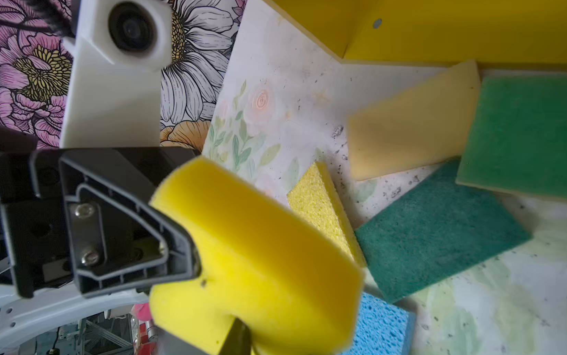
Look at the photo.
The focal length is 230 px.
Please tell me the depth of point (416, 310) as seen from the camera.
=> About 213 mm.
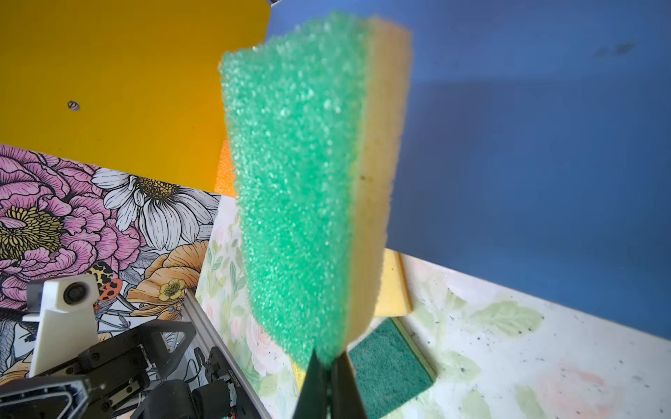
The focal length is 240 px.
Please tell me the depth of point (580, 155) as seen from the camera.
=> About 89 mm.
